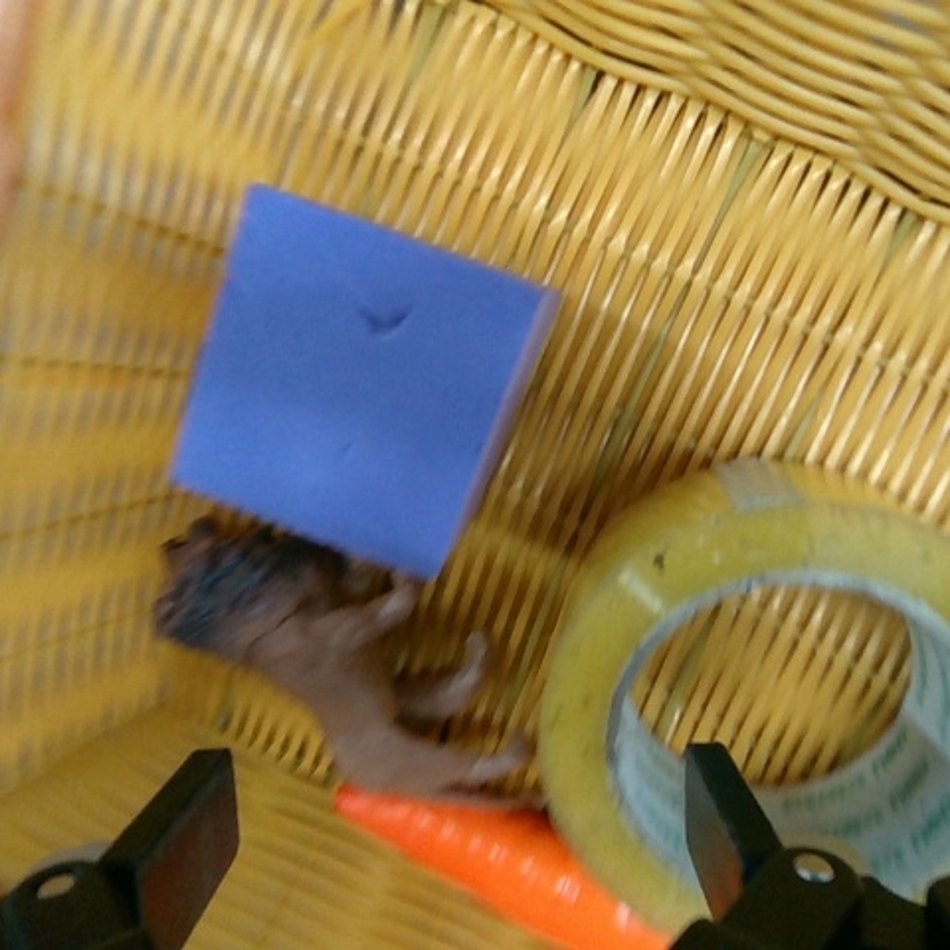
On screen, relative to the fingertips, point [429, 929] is lower.
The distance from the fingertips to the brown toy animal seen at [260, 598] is 7 centimeters.
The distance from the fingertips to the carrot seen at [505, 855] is 6 centimeters.
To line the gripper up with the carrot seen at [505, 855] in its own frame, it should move 1 centimeter right and 5 centimeters down.
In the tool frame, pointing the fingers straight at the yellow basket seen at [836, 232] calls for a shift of 9 centimeters right and 12 centimeters up.
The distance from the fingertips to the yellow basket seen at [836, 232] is 15 centimeters.
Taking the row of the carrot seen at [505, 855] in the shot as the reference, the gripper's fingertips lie above it.
